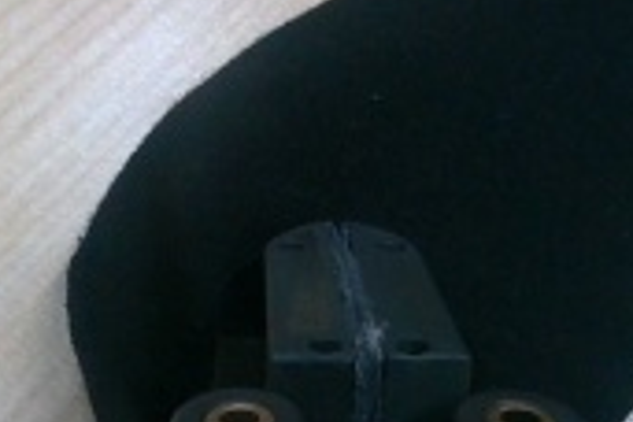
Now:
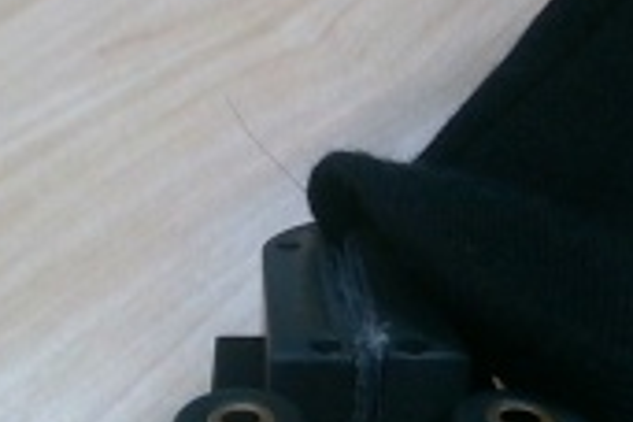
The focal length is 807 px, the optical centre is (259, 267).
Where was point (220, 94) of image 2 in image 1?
out of view
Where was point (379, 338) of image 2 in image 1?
on the gripper
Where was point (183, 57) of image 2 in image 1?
out of view
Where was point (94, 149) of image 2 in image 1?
out of view
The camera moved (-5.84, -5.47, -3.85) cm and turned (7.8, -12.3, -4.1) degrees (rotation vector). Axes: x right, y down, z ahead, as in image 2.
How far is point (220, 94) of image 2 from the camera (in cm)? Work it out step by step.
In image 1: out of view, so can't triangulate
Estimated depth ≈ 24.4 cm
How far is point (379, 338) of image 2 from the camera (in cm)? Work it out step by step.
In image 1: it moves with the camera, so can't triangulate
Estimated depth ≈ 8.1 cm
